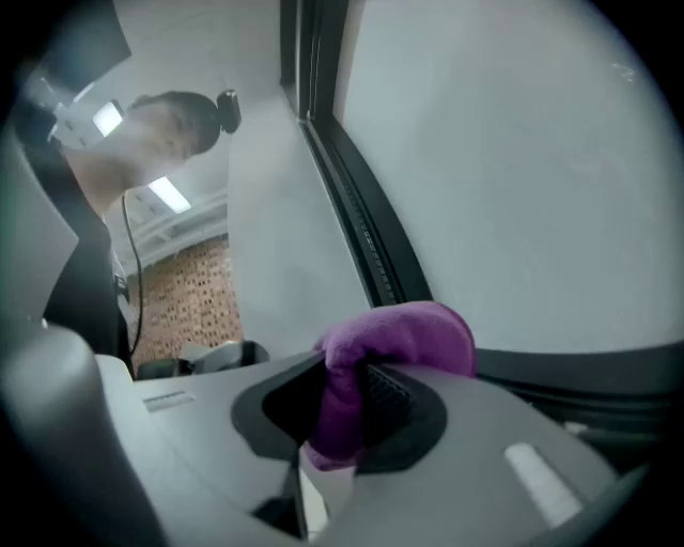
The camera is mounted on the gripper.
The 3D distance between the spot at pixel 475,263 and the spot at pixel 292,128 comes to 778mm.
Comparing the spot at pixel 292,128 with the spot at pixel 475,263, the nearer to the camera is the spot at pixel 475,263.
The actual distance between the spot at pixel 482,308 and the spot at pixel 400,150 is close to 289mm.
The spot at pixel 482,308 lies at roughly 172mm from the camera.
In this photo, of the spot at pixel 346,180 and the spot at pixel 356,354, the more distant one is the spot at pixel 346,180.
Of the spot at pixel 400,150 and the spot at pixel 440,193, the camera is closer to the spot at pixel 440,193.
The segment joining the spot at pixel 346,180 and the spot at pixel 356,354 has a length of 351mm.
